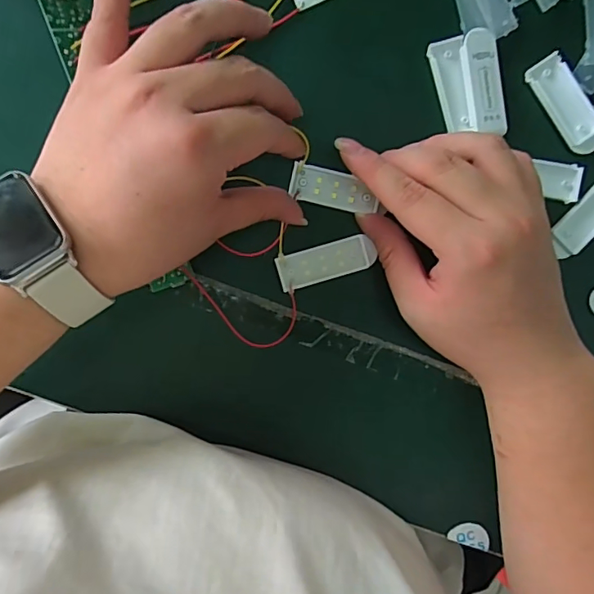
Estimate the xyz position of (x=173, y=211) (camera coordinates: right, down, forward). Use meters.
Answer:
(-0.050, -0.035, 0.205)

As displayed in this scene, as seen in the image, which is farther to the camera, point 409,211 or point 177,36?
point 409,211

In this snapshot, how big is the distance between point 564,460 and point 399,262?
0.128 metres

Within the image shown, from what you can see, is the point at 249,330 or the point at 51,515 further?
the point at 249,330

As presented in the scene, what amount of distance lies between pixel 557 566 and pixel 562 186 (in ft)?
0.673

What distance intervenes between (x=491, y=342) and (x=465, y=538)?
143 mm

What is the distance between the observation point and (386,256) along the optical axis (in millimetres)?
272

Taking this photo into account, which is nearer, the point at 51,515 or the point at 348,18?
the point at 51,515

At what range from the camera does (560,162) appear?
292mm

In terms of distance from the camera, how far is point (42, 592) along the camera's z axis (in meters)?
0.170

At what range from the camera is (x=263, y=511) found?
23.7 cm

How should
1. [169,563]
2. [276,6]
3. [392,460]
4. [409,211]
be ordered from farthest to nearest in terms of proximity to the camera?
[392,460]
[276,6]
[409,211]
[169,563]

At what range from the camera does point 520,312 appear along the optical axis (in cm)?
23.9

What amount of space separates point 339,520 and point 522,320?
0.133 meters

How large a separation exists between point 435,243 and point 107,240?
146 millimetres

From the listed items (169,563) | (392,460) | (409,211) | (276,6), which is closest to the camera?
(169,563)

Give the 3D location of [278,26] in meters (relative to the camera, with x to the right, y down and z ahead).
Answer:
(-0.010, -0.148, 0.275)

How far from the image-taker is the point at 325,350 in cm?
29.6

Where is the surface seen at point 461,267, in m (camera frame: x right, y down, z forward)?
(0.077, -0.014, 0.234)

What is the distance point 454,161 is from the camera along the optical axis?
0.240 metres

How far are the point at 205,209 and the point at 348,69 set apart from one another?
13.2cm

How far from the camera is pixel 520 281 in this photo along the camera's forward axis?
0.236m

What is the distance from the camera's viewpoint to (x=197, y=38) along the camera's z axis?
212 mm
